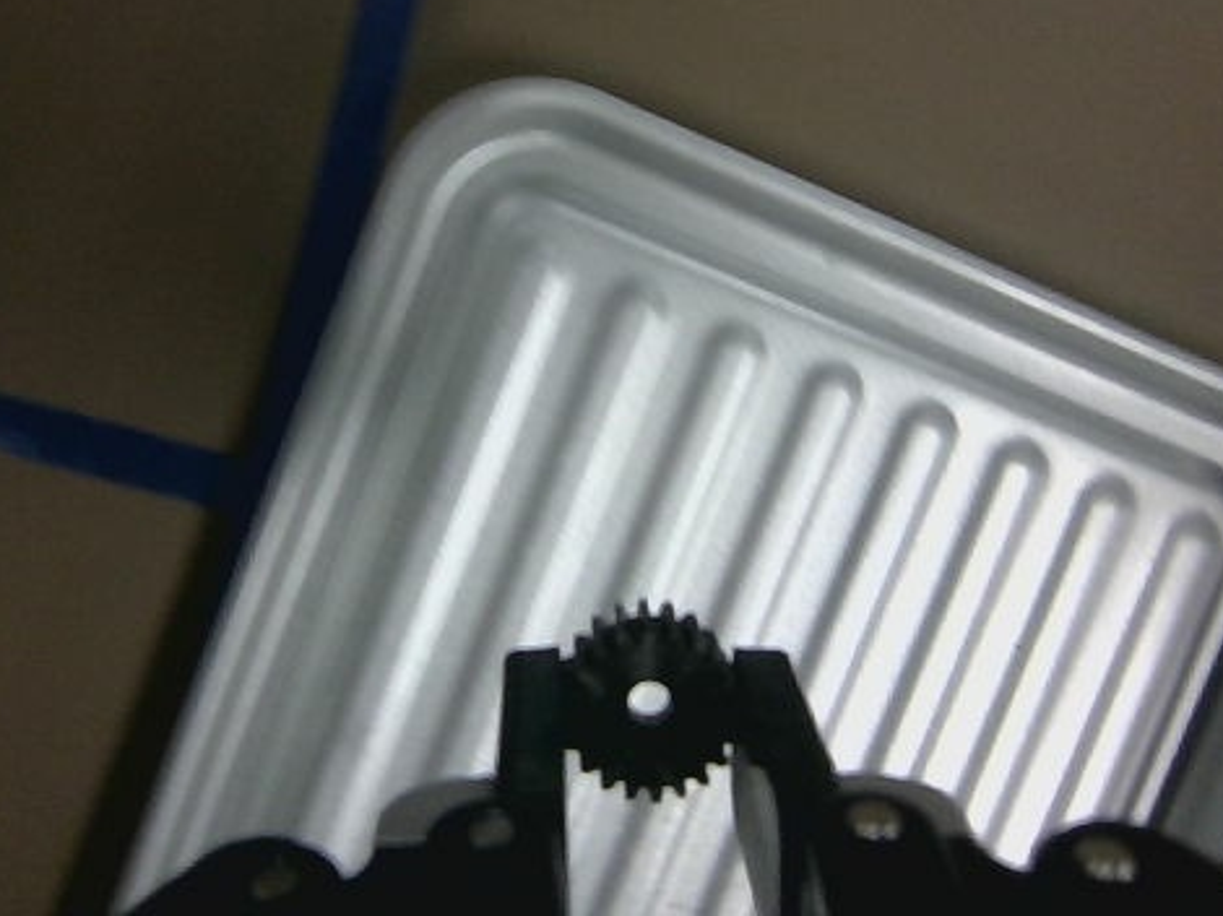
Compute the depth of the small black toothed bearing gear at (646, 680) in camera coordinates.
roughly 14.8 cm
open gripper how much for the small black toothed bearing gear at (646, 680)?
roughly 2.0 cm
